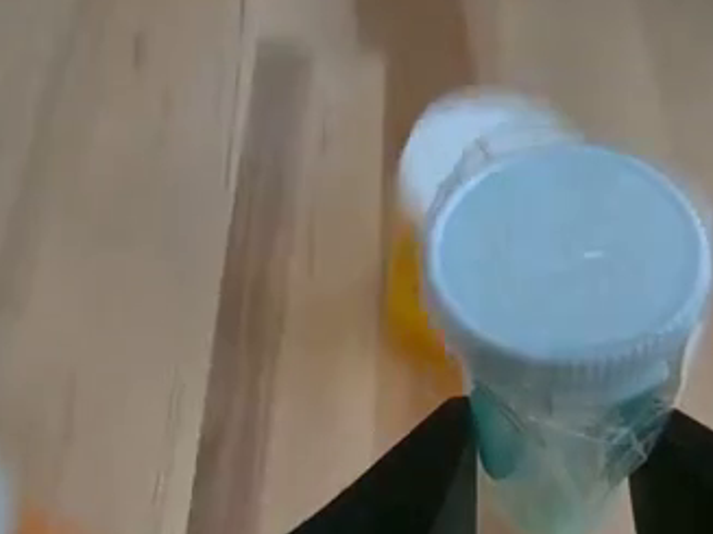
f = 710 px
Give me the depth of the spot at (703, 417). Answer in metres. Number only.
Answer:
0.198
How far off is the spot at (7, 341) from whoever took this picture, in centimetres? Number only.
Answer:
20.0
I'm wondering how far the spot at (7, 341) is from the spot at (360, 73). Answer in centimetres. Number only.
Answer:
13.8
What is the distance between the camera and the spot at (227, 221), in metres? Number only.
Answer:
0.223
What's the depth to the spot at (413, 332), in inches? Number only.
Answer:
7.7
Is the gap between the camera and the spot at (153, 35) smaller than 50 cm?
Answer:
Yes
